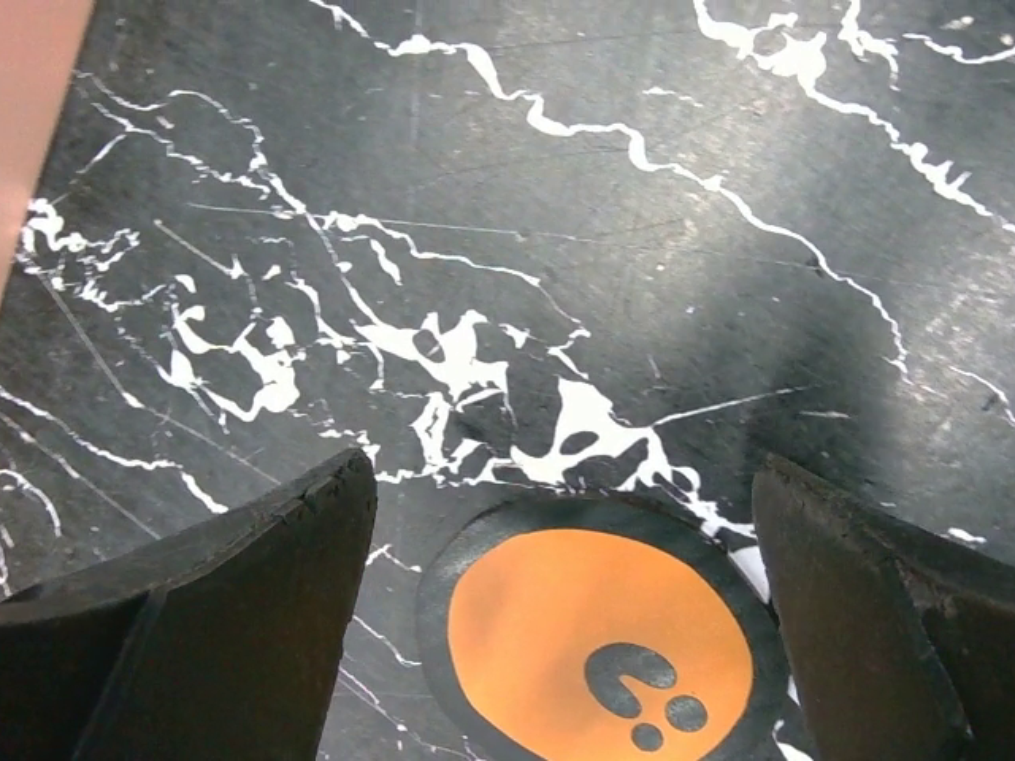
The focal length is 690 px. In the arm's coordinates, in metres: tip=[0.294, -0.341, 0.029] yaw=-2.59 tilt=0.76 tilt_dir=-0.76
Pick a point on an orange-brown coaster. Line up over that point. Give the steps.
Orange-brown coaster: at (601, 646)
Going straight down, the gripper lands at: (575, 454)
Offset right in the image ≈ 0.007 m
Offset up in the image ≈ -0.048 m
Image right, in the arm's axes = (cos(yaw), sin(yaw)) = (cos(-2.59), sin(-2.59)) = (-0.852, -0.524)
Image up, in the arm's axes = (-sin(yaw), cos(yaw)) = (0.524, -0.852)
Move = offset right × image right + offset up × image up = 0.007 × (-0.852, -0.524) + (-0.048) × (0.524, -0.852) = (-0.031, 0.037) m
Goal = tip + move = (0.294, -0.341) + (-0.031, 0.037) = (0.263, -0.304) m
Length of the move = √((-0.031)² + 0.037²) = 0.048 m
Lined up before moving (within 0.02 m)? 0.048 ≥ 0.02, so no
